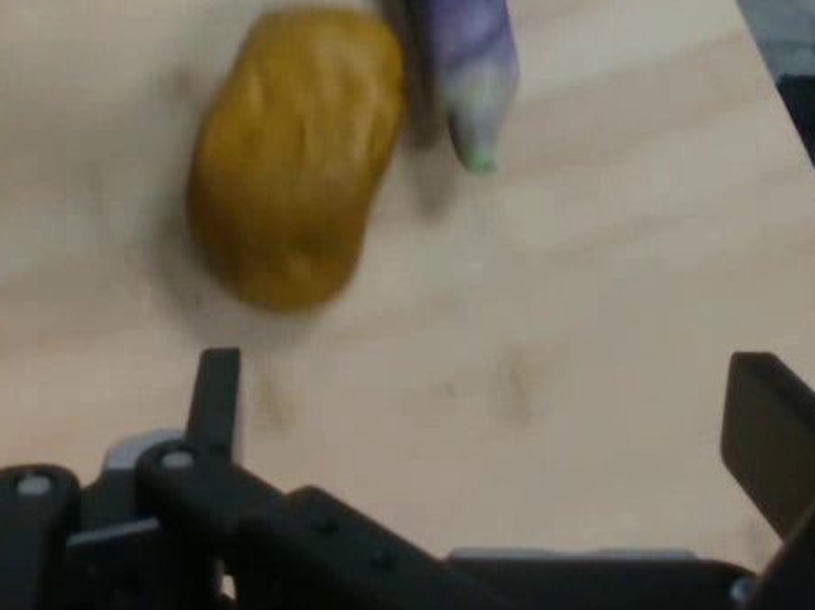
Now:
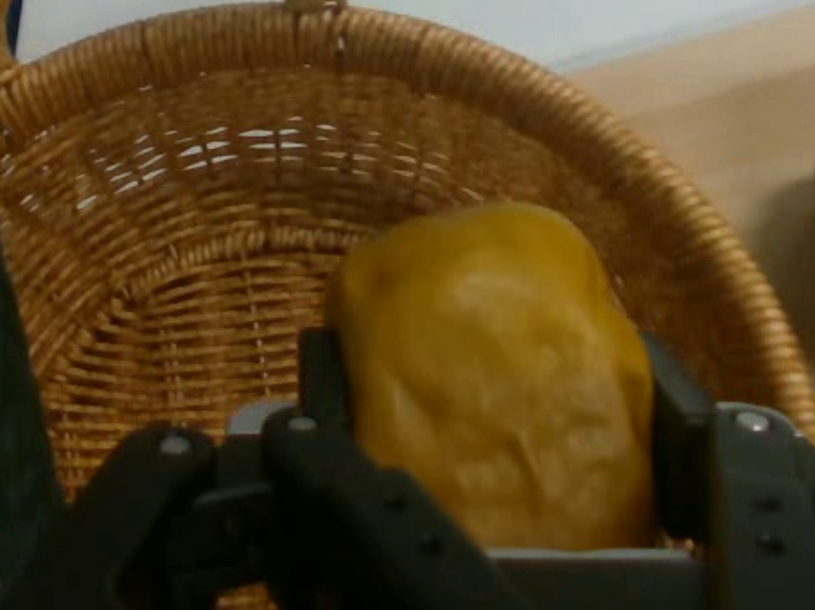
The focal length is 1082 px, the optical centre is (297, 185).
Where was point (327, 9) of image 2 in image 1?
out of view
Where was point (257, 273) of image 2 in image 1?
out of view
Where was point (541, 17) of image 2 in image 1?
out of view
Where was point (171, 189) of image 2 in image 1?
out of view
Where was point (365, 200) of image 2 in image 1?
out of view
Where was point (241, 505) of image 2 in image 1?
moved
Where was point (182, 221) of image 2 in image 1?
out of view
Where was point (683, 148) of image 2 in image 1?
out of view
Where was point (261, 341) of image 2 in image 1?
out of view
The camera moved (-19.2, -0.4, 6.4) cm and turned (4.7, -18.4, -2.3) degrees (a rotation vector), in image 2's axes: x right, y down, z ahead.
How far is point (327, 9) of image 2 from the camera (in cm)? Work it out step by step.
In image 1: out of view, so can't triangulate
Depth: about 28.2 cm
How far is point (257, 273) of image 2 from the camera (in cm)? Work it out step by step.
In image 1: out of view, so can't triangulate
Depth: about 33.9 cm
